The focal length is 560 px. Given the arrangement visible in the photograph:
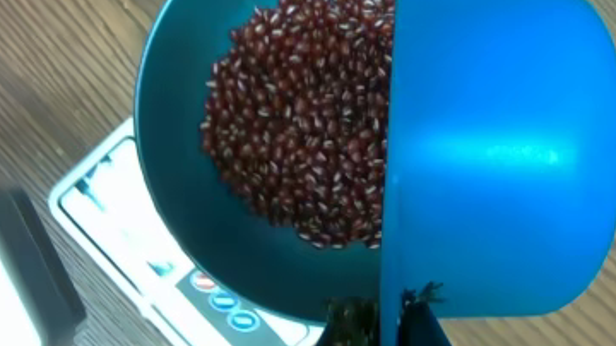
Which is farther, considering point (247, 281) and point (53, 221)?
point (53, 221)

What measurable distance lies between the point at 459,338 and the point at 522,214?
25.0cm

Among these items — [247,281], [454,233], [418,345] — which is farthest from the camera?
[247,281]

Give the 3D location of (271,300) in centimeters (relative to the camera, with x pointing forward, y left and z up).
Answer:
(22.7, 1.3, -4.9)

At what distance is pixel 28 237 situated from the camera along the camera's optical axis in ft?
0.409

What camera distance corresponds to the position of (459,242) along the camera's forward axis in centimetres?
9.8

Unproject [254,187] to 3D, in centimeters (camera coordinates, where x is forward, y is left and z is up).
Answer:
(26.8, 2.4, -0.6)

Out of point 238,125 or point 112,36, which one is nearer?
point 238,125

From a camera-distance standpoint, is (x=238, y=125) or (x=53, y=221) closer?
(x=238, y=125)

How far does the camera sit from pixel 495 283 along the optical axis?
10.2 cm

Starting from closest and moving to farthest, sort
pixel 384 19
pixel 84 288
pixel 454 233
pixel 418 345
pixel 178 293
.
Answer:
pixel 418 345 → pixel 454 233 → pixel 384 19 → pixel 178 293 → pixel 84 288

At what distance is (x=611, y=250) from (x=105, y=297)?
0.292 m

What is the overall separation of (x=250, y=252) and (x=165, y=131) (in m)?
0.063

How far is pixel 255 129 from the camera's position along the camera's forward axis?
264mm

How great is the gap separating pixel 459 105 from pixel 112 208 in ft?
0.838

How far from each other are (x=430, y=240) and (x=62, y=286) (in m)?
0.079

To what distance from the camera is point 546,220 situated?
0.097 m

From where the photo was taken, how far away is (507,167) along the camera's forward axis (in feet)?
0.309

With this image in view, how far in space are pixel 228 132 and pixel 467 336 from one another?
0.600ft

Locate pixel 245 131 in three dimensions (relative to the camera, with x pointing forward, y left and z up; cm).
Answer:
(26.5, 2.8, 2.0)

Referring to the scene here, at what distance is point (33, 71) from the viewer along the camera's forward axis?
326 millimetres

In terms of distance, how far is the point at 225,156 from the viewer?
0.873 ft

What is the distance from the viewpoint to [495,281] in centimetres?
10.2
